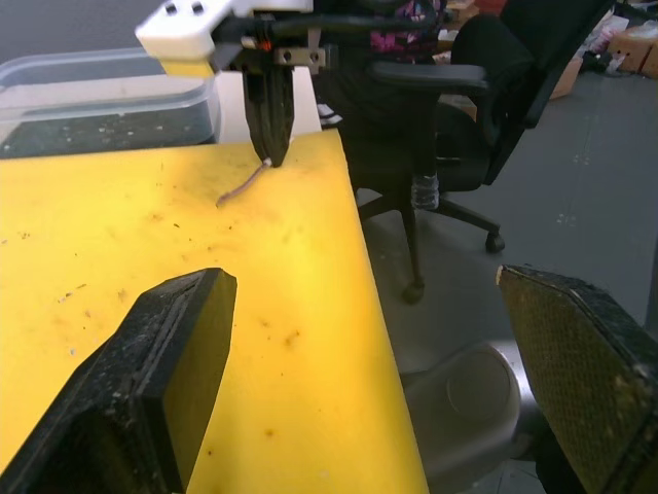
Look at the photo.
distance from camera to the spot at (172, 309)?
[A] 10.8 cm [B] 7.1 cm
[B] 7.1 cm
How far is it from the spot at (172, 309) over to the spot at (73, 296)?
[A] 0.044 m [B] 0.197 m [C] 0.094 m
[B] 0.197 m
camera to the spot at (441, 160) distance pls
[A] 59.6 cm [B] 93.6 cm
[B] 93.6 cm
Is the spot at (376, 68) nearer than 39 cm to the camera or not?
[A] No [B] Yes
[A] No
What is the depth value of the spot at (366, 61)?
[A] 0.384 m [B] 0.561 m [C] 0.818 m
[C] 0.818 m
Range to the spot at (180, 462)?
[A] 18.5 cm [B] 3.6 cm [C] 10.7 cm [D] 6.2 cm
[D] 6.2 cm
